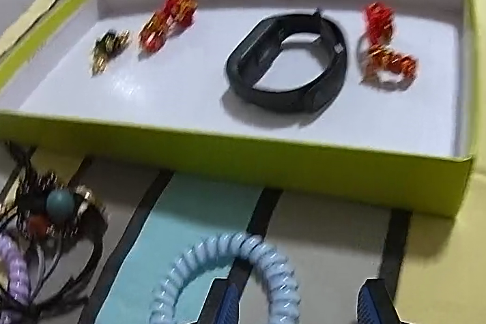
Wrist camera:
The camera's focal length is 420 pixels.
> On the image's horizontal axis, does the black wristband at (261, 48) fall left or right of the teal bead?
right
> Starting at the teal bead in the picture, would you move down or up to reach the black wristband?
up
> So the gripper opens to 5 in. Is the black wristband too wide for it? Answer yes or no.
no
